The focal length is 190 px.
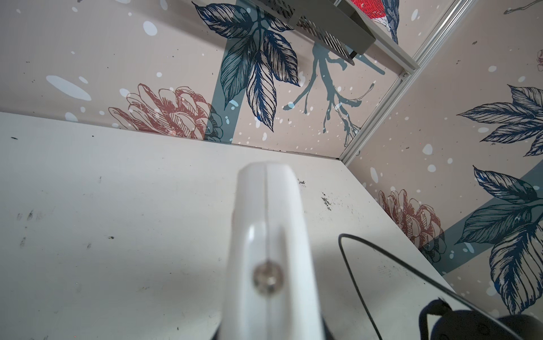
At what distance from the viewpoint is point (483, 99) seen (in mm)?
547

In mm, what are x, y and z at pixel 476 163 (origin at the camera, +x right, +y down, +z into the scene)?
(598, -8, 552)

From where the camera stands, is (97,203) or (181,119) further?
(181,119)

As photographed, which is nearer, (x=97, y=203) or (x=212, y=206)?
(x=97, y=203)

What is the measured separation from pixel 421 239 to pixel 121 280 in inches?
32.74

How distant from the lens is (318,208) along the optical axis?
53.7 cm

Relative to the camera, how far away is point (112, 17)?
13.82 inches

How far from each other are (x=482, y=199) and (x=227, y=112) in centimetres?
76.2

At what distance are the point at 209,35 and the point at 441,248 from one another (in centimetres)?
88.2

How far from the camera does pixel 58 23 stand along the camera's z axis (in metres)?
0.33

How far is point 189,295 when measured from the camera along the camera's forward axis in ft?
0.86

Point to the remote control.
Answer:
(269, 224)

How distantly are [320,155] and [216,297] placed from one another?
2.266 feet

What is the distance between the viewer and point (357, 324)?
1.117 feet

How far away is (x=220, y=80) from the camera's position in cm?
49.7

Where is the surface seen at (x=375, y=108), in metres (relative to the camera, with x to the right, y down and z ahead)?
(0.437, -0.221, 0.789)

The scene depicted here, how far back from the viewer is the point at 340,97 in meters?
0.69

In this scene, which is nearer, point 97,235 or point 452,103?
point 97,235
